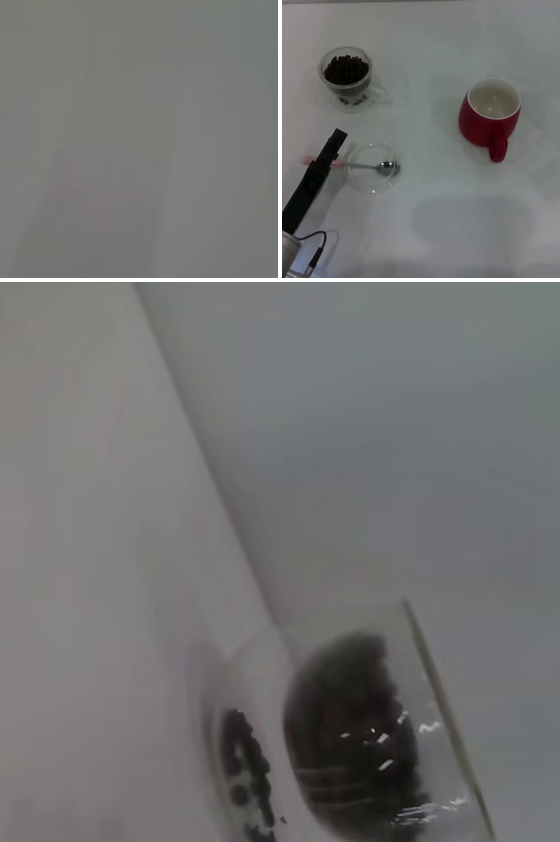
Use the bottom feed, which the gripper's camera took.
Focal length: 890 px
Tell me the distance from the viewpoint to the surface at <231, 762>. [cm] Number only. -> 29.0
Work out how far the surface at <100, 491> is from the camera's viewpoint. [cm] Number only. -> 28.0
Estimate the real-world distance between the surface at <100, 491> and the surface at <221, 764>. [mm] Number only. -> 96
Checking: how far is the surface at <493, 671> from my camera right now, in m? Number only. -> 0.579
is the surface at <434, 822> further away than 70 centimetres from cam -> Nope
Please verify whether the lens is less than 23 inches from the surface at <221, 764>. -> Yep
